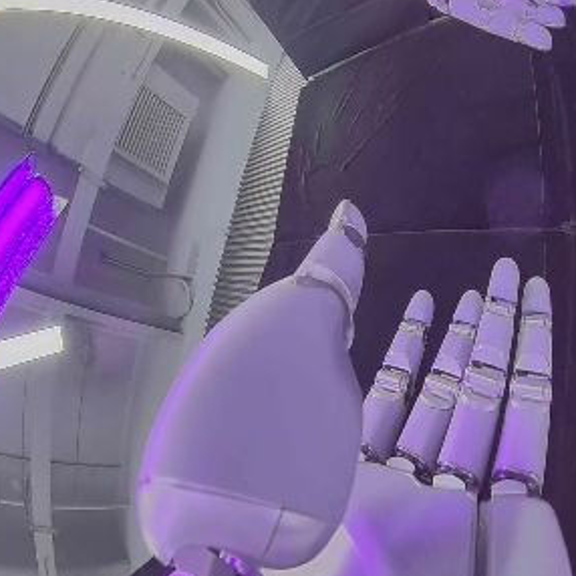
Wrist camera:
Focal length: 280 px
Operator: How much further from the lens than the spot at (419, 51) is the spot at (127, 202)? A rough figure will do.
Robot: Around 0.9 meters deeper.
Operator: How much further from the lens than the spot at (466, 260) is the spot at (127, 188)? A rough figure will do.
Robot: Around 1.2 meters deeper.
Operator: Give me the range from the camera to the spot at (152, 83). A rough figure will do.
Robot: 1.7 meters or so.
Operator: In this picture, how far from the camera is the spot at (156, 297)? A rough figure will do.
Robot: Depth: 1.9 meters.
